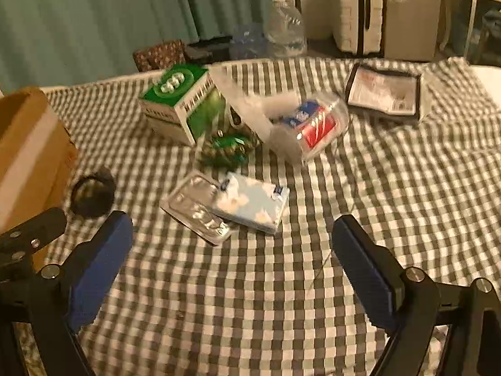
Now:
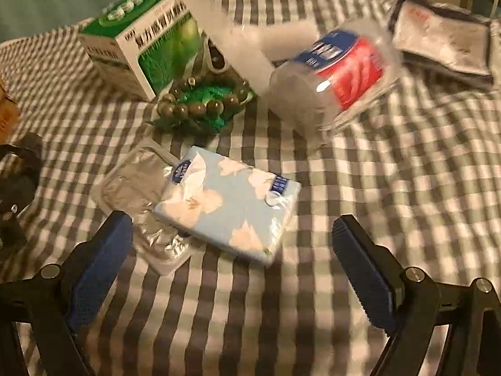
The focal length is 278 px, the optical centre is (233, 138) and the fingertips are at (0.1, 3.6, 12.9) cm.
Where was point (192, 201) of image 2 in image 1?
[233, 200]
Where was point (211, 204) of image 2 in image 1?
[243, 201]
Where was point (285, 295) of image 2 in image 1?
[285, 247]
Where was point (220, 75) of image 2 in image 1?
[238, 129]
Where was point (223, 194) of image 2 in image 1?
[249, 196]
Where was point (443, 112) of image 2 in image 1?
[379, 142]
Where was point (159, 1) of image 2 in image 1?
[197, 80]
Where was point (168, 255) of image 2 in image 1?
[218, 233]
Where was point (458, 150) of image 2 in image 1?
[387, 164]
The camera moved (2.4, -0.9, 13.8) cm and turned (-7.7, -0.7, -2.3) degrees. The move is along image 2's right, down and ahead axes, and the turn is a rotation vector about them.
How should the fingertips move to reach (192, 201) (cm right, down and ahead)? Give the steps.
In image 1: (233, 200)
Lens distortion: small
Without the rotation = (233, 200) rotated by (7.7, 0.7, 2.3) degrees = (235, 162)
Disparity in x = 235 − 192 = 43 px
Pixels from centre = 235 − 233 = 2 px
Depth = (focal length × move right − pixels from centre × move ahead) ÷ disparity = (278 × 2.4 − 2 × 13.8) ÷ 43 = (667.2 − 27.6) ÷ 43 = 639.6 ÷ 43 = 14.9 cm
Right of the camera ≈ -2.3 cm
Down from the camera ≈ 3.5 cm
Offset = (right, down, depth) − fingertips = (-2.3, 3.5, 14.9) − (0.1, 3.6, 12.9) = (-2.4, -0.1, 2.0) cm
Between the fingers? no
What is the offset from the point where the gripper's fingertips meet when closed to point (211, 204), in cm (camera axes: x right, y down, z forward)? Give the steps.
In image 1: (243, 201)
Lens distortion: small
Without the rotation = (243, 201) rotated by (7.7, 0.7, 2.3) degrees = (244, 163)
Disparity in y = 163 − 204 = -41 px
Pixels from centre = 163 − 138 = 25 px
Depth = (focal length × move down − pixels from centre × move ahead) ÷ disparity = (278 × (-0.9) − 25 × 13.8) ÷ (-41) = (-250.2 − 345) ÷ (-41) = -595.2 ÷ (-41) = 14.5 cm
Right of the camera ≈ -1.2 cm
Down from the camera ≈ 3.6 cm
Offset = (right, down, depth) − fingertips = (-1.2, 3.6, 14.5) − (0.1, 3.6, 12.9) = (-1.3, 0.0, 1.6) cm
Between the fingers? no
